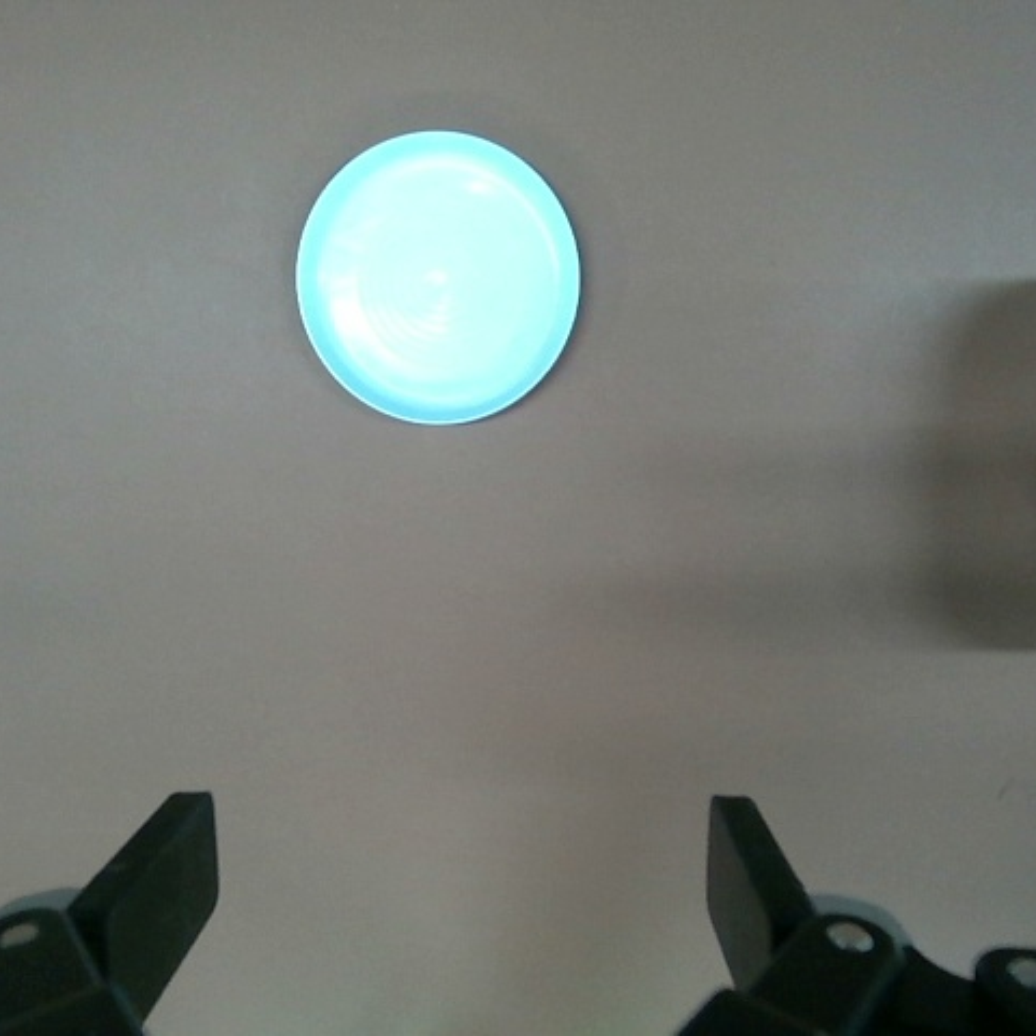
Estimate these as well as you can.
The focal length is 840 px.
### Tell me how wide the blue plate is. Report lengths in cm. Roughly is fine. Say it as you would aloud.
eighteen centimetres

